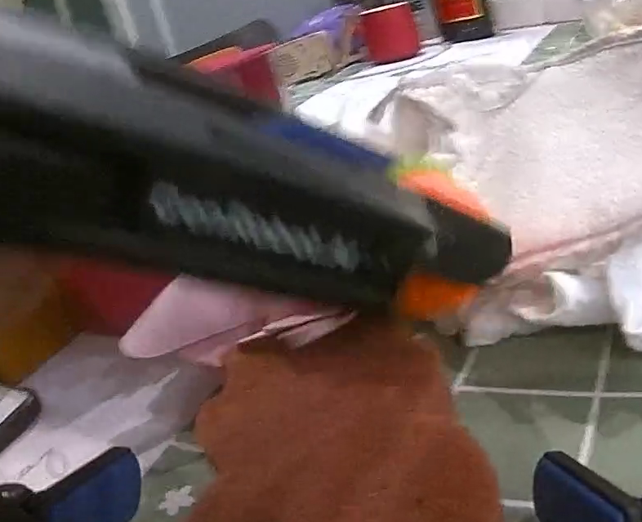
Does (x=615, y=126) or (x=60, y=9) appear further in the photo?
(x=60, y=9)

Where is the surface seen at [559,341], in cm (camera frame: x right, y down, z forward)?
(8.7, 2.8, 21.0)

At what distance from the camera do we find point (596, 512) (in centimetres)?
10.0

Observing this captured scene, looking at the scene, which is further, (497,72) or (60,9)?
(60,9)

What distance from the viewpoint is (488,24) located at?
0.96 metres

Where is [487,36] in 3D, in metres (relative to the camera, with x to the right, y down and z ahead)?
(0.279, -0.387, 0.970)

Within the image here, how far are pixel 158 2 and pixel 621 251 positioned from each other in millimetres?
1528

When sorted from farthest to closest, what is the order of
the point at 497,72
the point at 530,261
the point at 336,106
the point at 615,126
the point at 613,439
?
the point at 336,106, the point at 497,72, the point at 615,126, the point at 530,261, the point at 613,439

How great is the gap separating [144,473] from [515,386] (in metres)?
0.14

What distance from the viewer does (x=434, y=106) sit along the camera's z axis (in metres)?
0.26

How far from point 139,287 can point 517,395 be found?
0.610ft

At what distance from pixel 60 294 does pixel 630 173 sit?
31.0cm

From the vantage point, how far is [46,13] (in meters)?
1.81

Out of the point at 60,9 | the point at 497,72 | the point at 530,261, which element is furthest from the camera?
the point at 60,9

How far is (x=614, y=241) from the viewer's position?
0.552 ft

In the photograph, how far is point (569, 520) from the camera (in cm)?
11.2

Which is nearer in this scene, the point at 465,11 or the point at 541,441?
the point at 541,441

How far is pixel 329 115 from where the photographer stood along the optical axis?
2.273 ft

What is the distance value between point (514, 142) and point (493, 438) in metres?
0.12

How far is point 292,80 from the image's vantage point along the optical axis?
3.359 ft

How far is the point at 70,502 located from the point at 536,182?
18.4 cm

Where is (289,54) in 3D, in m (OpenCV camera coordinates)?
(-0.055, -0.355, 1.009)

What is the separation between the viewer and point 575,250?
17.7 cm
